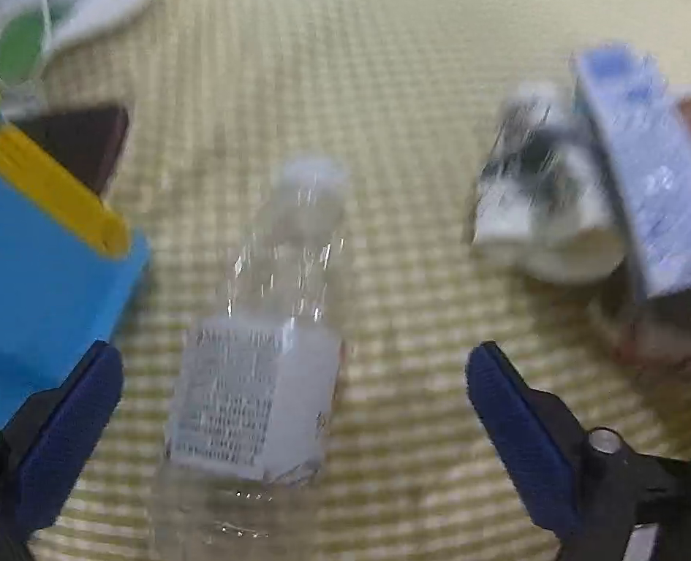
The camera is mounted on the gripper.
(1) How far is the spot at pixel (450, 431) from where the picture was taken? Give it in centimeters. Roughly is fine. Digits only.
Solution: 18
(2) What's the distance from my viewpoint to the spot at pixel (257, 351)? Give it in centimeters. Roughly is fine. Digits only.
Solution: 12
(3) The spot at pixel (249, 281) vs the spot at pixel (480, 120), which is nearer the lens?
Solution: spot at pixel (249, 281)
(4) Quick one: depth of the spot at pixel (261, 117)? Give it in centimeters. Roughly is fine. Digits only.
Solution: 23
(5) In this picture, how far from the camera is the spot at pixel (40, 63)? Give it in centimeters. Roughly is fine. Digits only.
Solution: 21
(6) How much distance lies between the spot at pixel (261, 117) and the spot at pixel (257, 351), point to point? Give it in centimeters. Roughly is fine. Digits only.
Solution: 15
(7) In this picture, how far from the camera is the spot at pixel (34, 90)? Give it in centimeters. Roughly is fine. Digits only.
Solution: 22
